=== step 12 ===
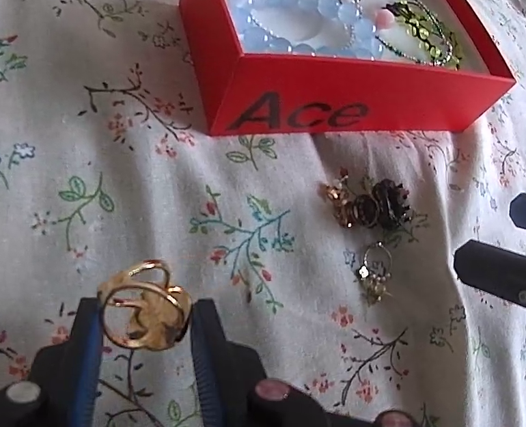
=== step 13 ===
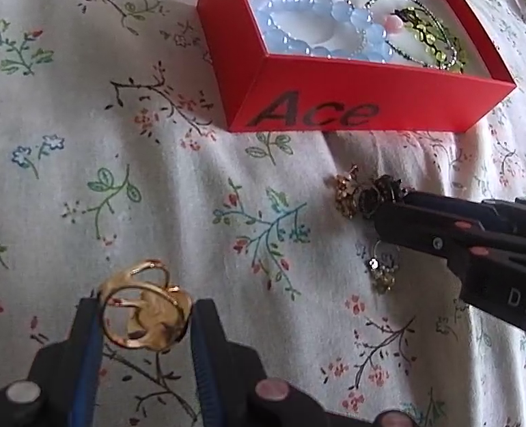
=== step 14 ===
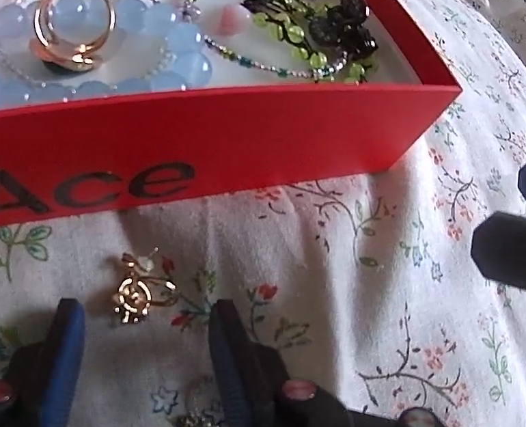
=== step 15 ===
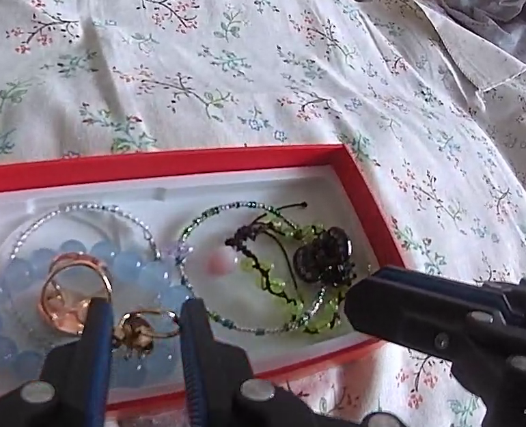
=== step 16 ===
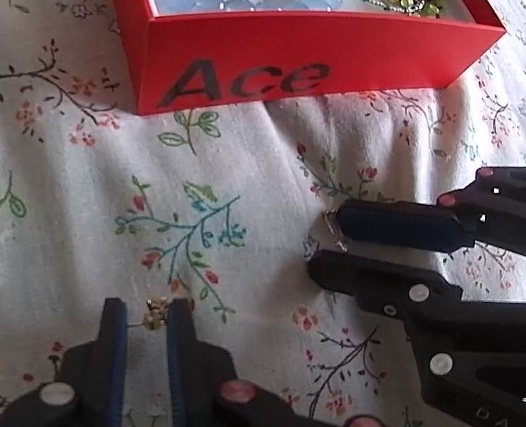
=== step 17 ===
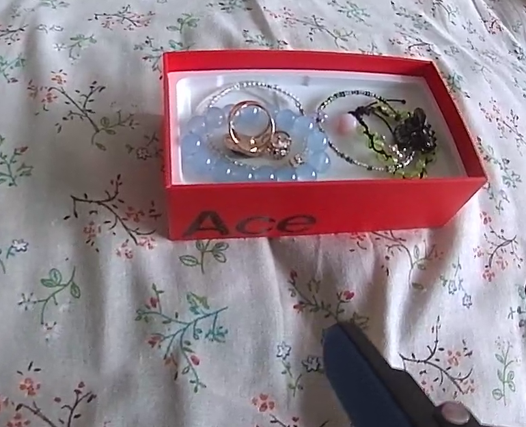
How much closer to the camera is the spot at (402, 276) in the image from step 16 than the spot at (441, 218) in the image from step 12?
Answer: 7.1 centimeters
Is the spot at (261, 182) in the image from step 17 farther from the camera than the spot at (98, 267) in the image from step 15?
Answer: yes
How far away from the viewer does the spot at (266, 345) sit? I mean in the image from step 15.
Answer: about 14.8 centimeters
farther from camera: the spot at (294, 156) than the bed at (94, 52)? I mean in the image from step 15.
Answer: no
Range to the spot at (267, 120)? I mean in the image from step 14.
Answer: about 11.6 centimeters
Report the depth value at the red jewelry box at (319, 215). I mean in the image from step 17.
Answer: about 22.4 centimeters
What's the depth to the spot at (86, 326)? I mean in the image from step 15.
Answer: about 9.8 centimeters
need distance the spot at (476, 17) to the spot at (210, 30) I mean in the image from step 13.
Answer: about 18.2 centimeters
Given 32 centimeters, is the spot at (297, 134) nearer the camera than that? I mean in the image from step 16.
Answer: yes
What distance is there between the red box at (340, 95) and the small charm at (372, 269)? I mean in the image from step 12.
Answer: about 8.2 centimeters
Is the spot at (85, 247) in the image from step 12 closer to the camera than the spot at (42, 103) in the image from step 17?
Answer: yes
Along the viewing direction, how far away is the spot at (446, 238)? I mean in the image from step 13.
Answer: about 17.0 centimeters
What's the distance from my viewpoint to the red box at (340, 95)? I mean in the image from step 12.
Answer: about 18.4 centimeters
